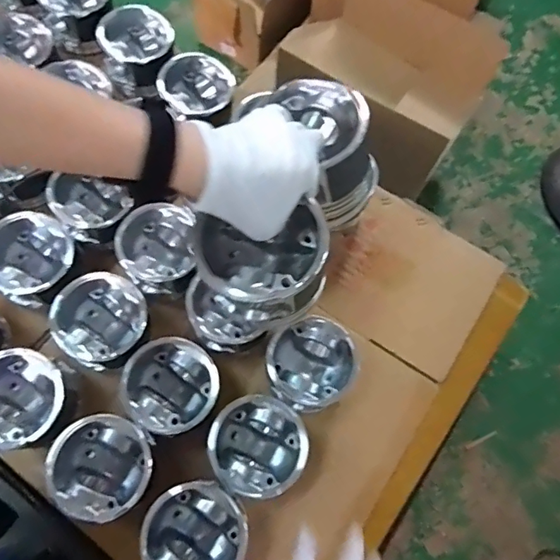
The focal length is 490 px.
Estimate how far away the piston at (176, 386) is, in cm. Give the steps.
Endpoints: (120, 386), (220, 386)
True size ≈ 12.5 cm
Apparent size = 220 - 120 = 100 px
Distance = focal length · true size / apparent size = 490 · 12.5 / 100 = 61.2 cm
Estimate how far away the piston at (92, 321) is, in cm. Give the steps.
Endpoints: (48, 320), (148, 320)
True size ≈ 12.9 cm
Apparent size = 148 - 48 = 100 px
Distance = focal length · true size / apparent size = 490 · 12.9 / 100 = 63.2 cm
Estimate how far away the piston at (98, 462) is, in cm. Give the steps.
Endpoints: (98, 413), (98, 524)
True size ≈ 13.1 cm
Apparent size = 524 - 413 = 111 px
Distance = focal length · true size / apparent size = 490 · 13.1 / 111 = 57.8 cm
